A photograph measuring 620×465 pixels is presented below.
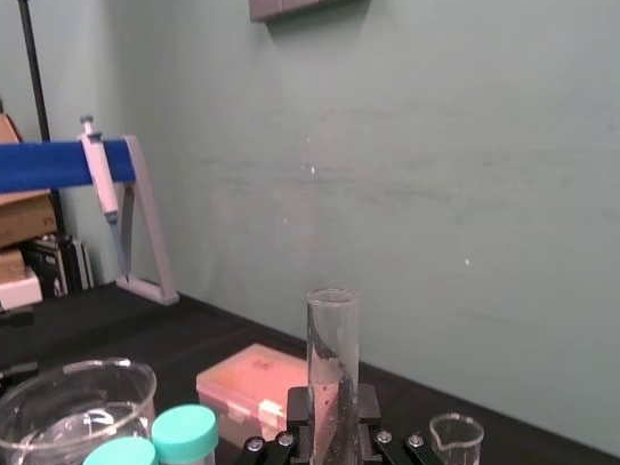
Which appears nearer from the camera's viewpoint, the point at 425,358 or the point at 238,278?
the point at 425,358

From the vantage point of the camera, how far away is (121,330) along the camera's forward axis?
64.4 centimetres

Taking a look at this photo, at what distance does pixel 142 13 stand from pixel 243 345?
1.006m

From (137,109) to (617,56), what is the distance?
115.1 cm

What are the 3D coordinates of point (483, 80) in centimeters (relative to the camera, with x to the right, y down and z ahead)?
(25.2, -22.1, 65.8)

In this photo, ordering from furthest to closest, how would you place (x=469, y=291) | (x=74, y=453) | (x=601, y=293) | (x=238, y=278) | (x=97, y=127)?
(x=97, y=127)
(x=238, y=278)
(x=469, y=291)
(x=601, y=293)
(x=74, y=453)

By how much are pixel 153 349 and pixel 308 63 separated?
1.913 feet

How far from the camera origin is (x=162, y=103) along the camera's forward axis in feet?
3.942

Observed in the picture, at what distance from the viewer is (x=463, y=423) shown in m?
0.354

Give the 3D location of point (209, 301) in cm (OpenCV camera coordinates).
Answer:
(-27.8, 19.0, 123.6)

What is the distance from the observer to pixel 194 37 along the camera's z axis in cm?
106.3

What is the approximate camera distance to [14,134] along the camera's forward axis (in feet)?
5.319

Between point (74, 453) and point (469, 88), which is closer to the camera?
point (74, 453)

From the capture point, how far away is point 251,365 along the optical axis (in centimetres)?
43.3

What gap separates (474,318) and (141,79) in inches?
41.80

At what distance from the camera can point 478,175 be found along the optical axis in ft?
2.258

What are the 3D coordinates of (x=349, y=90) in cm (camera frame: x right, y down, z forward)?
(7.1, -25.4, 81.1)

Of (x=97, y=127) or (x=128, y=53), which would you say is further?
(x=97, y=127)

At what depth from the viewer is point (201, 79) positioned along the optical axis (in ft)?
3.522

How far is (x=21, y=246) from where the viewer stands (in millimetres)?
1746

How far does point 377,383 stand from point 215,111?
2.579 ft

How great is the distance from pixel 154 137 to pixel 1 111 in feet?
4.537

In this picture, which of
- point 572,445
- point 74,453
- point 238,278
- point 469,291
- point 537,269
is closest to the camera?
point 74,453
